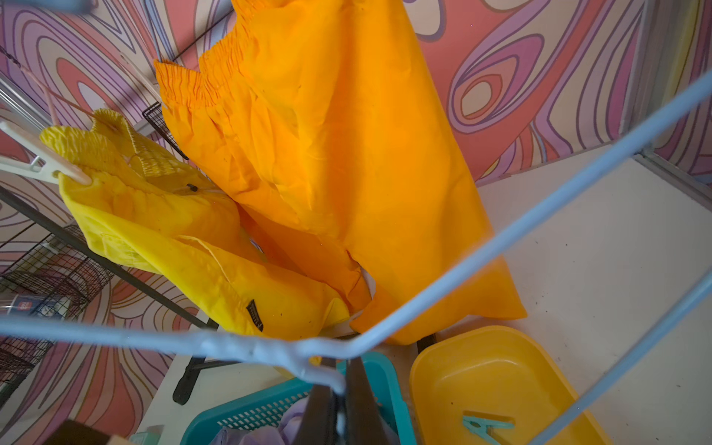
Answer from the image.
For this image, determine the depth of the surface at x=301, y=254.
Approx. 0.524 meters
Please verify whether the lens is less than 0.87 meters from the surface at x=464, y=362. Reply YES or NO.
YES
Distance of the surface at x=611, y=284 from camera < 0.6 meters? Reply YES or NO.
YES
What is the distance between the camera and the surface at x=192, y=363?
Approx. 0.613 meters
